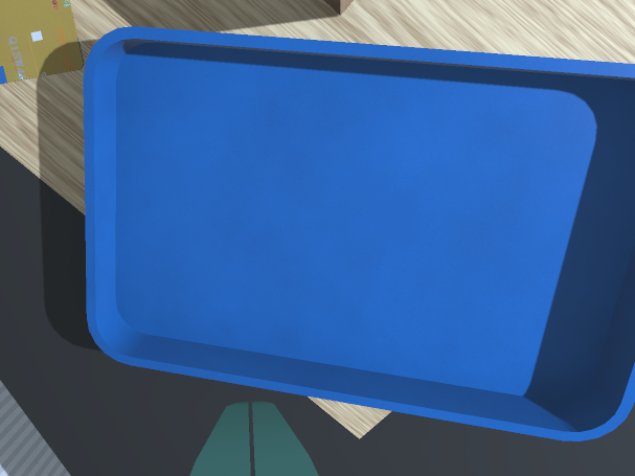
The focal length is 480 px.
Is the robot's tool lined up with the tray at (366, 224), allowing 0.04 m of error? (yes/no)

No

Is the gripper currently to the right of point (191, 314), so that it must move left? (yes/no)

Yes

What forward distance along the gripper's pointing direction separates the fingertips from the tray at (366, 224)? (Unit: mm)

Approximately 109 mm

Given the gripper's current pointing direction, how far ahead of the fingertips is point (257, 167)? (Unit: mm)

Approximately 123 mm

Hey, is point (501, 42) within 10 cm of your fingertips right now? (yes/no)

No

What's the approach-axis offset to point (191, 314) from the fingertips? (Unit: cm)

Approximately 11.8 cm

